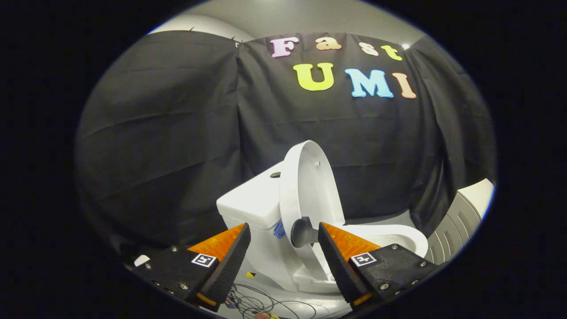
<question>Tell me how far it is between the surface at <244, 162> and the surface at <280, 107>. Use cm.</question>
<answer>approximately 55.4 centimetres</answer>
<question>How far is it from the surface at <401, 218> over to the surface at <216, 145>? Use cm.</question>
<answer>approximately 158.3 centimetres</answer>
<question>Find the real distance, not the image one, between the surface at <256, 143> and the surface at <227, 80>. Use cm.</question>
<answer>approximately 65.9 centimetres</answer>
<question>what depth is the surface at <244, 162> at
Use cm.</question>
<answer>approximately 107.3 centimetres</answer>
